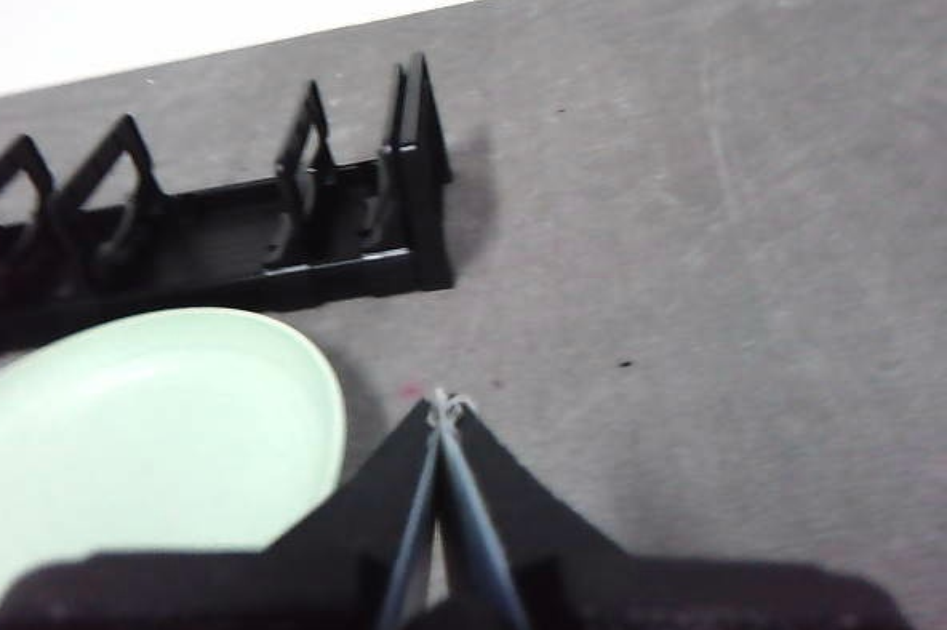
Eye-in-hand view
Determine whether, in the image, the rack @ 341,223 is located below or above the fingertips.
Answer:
Above.
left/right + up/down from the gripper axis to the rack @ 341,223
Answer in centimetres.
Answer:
6 to the left, 5 down
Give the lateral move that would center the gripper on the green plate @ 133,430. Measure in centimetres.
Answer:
14 to the left
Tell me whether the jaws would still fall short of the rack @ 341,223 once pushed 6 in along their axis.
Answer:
Yes.
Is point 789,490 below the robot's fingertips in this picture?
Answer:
Yes.
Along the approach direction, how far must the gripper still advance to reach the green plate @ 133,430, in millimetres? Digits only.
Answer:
156
